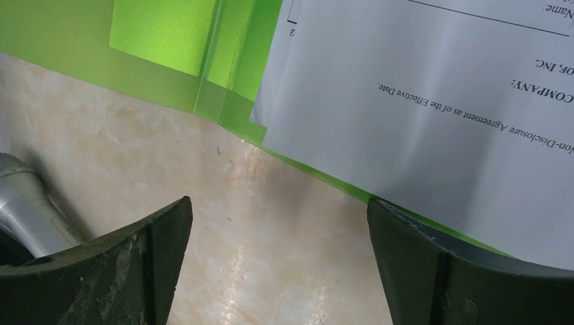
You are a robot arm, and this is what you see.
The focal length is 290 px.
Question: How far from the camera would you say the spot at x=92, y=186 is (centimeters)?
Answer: Around 25.1 centimeters.

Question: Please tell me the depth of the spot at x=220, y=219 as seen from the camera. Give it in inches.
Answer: Looks like 7.8 inches.

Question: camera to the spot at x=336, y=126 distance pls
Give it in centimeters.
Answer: Roughly 14.6 centimeters.

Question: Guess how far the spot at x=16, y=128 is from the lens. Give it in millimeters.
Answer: Roughly 285 millimeters from the viewpoint.

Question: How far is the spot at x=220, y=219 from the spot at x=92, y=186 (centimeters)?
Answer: Roughly 13.6 centimeters in a straight line.

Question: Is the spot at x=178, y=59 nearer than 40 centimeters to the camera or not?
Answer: Yes

